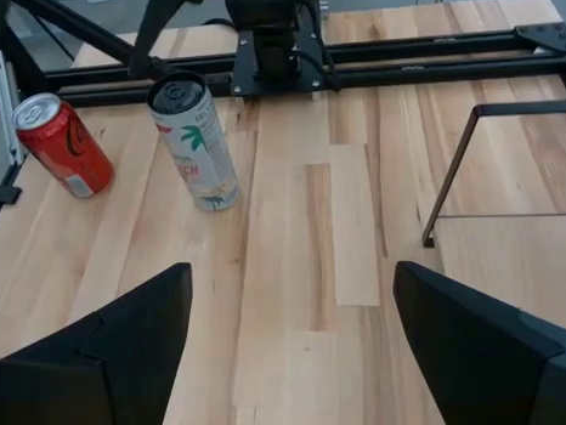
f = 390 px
Distance from the jaw tips to the tall white-and-pink can located at (193, 142) along the approach axis (inches)? Just the number.
10.6
30 inches forward along the gripper axis — would that still leave it short of the short red can located at (63, 143)? Answer yes or no.
no
So if I just push forward from here, do I pass within 1.5 inches of the tall white-and-pink can located at (193, 142)? Answer yes or no.
no
Would the gripper have to move left or right to meet the short red can located at (63, 143)?
left
